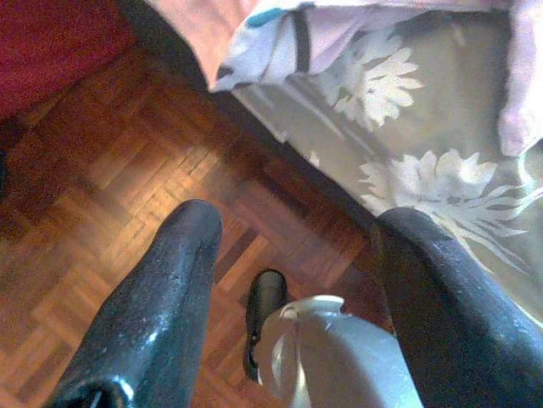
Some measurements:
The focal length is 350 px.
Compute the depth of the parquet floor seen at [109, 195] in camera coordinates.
about 0.633 metres
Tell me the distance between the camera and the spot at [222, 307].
about 0.636 metres
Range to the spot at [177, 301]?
about 0.061 metres
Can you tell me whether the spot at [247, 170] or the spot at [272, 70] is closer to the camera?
the spot at [272, 70]
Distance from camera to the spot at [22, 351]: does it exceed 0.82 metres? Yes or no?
no
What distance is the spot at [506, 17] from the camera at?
about 0.202 metres
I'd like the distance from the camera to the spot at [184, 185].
about 0.641 metres
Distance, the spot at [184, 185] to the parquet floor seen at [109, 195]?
about 0.138 metres
